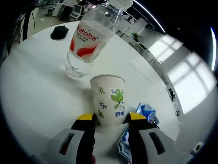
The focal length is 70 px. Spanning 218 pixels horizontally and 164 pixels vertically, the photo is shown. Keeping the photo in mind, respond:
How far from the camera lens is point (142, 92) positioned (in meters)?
0.319

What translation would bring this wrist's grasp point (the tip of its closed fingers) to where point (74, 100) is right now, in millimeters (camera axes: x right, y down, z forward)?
(-70, -13, 2)

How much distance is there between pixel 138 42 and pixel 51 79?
3723mm

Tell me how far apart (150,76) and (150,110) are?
505 mm

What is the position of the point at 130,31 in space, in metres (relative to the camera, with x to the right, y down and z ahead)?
(1.513, -3.916, 4.537)

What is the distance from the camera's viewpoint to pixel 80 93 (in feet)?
0.466

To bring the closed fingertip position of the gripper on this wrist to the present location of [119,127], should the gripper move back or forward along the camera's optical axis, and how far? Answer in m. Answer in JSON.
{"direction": "forward", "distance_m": 0.025}

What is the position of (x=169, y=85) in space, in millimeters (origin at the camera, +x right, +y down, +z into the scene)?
(2141, 147, 2018)

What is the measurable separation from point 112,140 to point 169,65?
3.392 metres

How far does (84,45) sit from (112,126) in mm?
125

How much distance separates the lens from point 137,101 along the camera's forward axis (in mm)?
252

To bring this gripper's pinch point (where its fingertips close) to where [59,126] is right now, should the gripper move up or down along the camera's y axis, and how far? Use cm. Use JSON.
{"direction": "down", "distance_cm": 2.6}

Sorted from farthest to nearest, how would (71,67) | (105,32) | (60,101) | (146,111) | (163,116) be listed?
(163,116), (146,111), (71,67), (60,101), (105,32)

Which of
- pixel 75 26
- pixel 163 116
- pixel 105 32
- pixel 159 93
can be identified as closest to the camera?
pixel 105 32

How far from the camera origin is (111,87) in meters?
0.100

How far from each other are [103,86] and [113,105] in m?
0.030

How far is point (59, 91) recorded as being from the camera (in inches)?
4.52

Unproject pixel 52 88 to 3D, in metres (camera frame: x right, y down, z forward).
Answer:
(-0.115, 0.013, 0.106)

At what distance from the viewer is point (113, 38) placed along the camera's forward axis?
549 mm

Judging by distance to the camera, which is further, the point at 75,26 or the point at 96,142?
the point at 75,26

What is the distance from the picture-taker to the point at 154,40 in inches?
146.01

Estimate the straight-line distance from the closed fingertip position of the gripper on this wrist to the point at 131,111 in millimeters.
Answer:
112

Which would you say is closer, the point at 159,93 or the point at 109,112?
the point at 109,112

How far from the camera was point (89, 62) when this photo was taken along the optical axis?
122 millimetres

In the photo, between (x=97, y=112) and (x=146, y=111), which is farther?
(x=146, y=111)

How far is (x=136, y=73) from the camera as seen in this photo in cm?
40.1

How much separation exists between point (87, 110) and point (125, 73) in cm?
22.7
